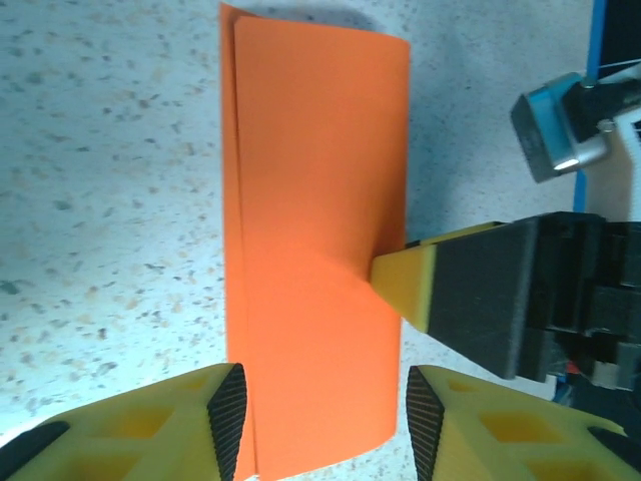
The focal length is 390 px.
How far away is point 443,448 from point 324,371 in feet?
0.403

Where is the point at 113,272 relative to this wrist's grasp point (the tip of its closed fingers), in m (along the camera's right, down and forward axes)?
(-0.069, -0.024, 0.033)

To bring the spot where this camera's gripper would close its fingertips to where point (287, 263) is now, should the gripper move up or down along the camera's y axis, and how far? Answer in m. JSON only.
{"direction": "up", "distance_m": 0.024}

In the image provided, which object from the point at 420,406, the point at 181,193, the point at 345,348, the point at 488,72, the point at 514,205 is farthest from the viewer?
the point at 514,205

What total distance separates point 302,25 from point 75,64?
0.087 meters

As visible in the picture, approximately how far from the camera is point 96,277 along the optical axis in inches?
4.83

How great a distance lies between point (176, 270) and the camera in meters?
0.141

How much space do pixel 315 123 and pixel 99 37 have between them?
0.274ft

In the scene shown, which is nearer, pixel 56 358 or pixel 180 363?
pixel 56 358

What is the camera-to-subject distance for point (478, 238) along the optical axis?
0.476 ft

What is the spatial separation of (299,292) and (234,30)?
109mm

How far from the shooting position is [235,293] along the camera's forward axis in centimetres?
15.9

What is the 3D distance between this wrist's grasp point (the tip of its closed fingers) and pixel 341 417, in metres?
0.111

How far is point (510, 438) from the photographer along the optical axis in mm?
70

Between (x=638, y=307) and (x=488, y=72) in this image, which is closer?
(x=638, y=307)

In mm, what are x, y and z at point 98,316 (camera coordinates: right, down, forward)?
(-71, 24, 124)

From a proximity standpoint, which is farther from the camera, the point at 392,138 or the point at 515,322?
the point at 392,138

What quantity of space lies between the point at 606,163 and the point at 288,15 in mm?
147

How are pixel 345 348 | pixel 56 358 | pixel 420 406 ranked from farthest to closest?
pixel 345 348, pixel 56 358, pixel 420 406

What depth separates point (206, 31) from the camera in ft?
0.456

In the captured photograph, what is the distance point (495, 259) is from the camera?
14.2cm

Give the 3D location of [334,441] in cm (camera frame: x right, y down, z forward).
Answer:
(0.7, 9.8, 18.9)

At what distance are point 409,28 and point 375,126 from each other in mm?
80

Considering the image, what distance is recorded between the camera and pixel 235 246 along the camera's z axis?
0.157 metres

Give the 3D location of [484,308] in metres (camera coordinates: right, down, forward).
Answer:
(0.061, 0.025, 0.144)

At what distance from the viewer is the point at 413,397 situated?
88 mm

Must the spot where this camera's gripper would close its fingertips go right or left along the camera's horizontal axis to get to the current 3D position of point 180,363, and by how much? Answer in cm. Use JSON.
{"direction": "left", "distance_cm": 5.4}
